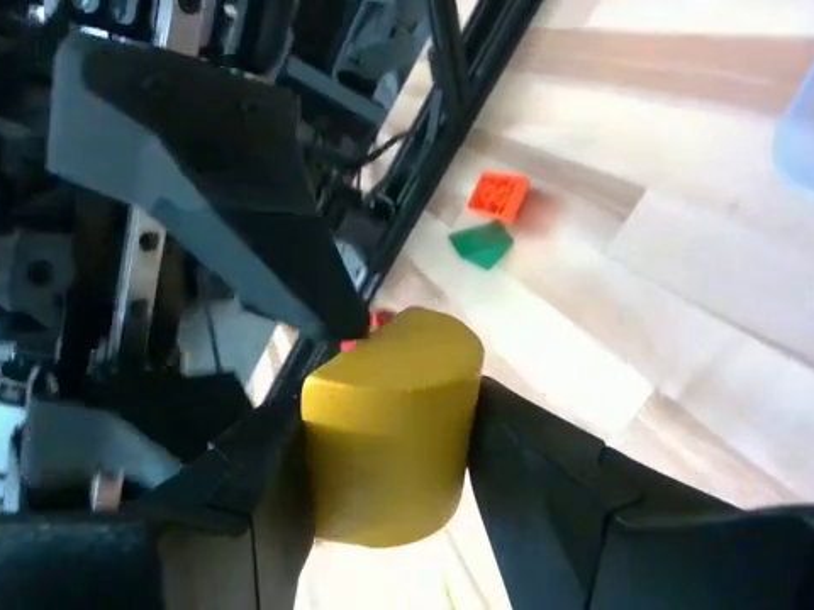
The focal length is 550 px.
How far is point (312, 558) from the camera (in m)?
0.496
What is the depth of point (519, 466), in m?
0.078
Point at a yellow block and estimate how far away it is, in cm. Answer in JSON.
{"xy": [390, 395], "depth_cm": 8.1}
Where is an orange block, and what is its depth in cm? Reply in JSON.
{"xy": [501, 194], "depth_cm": 40.1}
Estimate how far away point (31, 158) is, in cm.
13.9
